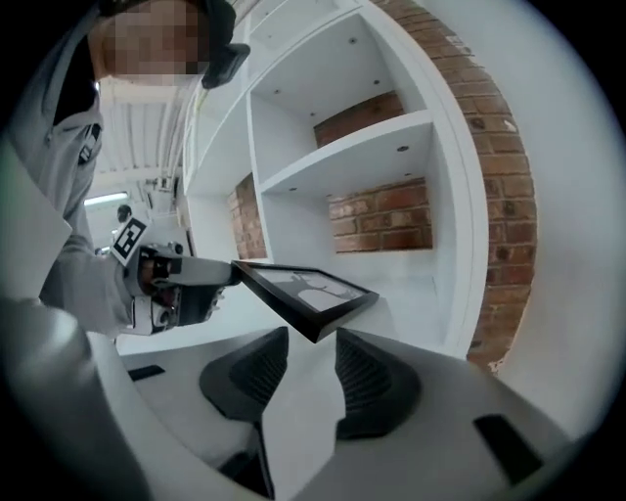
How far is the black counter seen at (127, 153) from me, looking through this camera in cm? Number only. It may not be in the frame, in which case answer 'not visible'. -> not visible
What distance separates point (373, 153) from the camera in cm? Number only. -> 15.1
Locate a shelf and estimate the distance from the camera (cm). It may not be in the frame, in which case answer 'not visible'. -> (342, 156), 15.5 centimeters
